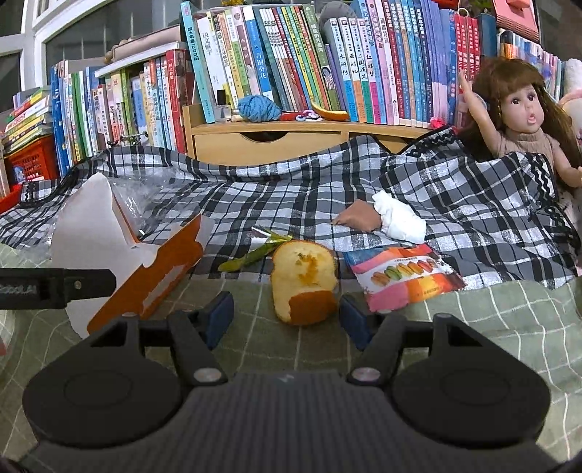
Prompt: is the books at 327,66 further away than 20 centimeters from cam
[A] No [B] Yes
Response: B

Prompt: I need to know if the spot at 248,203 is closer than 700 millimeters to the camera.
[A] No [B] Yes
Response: B

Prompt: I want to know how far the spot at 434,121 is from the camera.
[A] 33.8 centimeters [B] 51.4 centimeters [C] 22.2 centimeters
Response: A

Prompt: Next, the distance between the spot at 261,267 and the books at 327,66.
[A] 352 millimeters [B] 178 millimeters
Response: A

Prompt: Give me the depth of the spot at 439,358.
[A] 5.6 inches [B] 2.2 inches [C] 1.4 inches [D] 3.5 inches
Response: B

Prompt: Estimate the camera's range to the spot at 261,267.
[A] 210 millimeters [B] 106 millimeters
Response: A

